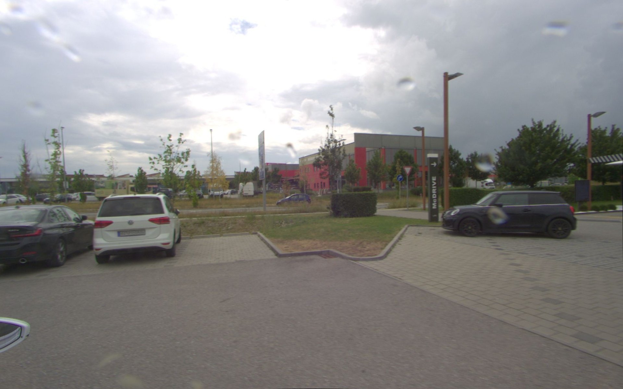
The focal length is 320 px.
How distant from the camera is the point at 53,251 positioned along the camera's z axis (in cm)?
712

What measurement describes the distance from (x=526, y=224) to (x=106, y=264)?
1180 cm

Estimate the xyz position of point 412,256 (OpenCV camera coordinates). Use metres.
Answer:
(2.36, 1.26, 7.44)

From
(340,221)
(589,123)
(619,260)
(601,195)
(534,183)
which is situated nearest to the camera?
(619,260)

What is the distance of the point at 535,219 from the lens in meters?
9.80

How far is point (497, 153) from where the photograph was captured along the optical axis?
27185 millimetres

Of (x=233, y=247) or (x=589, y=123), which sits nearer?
(x=233, y=247)

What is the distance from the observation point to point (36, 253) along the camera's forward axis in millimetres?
6839

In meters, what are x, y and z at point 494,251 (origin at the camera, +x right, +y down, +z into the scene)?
(4.60, 1.23, 8.01)

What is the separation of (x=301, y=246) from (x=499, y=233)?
7.14m

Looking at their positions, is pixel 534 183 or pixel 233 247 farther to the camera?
pixel 534 183

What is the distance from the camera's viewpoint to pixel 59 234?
7.30 metres

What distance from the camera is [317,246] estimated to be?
352 inches

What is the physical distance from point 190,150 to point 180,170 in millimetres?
1231

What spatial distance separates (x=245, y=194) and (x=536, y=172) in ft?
131

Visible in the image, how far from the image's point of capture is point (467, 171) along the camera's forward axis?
215ft

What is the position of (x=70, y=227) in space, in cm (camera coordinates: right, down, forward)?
(-626, 67, 825)

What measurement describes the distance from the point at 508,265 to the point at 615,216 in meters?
17.2

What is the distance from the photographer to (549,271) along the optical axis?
602 cm

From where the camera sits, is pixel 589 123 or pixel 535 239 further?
pixel 589 123

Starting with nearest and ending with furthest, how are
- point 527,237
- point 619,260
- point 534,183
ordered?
point 619,260
point 527,237
point 534,183

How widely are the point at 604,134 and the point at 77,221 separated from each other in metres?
40.2

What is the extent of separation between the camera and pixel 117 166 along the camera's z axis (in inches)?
1614
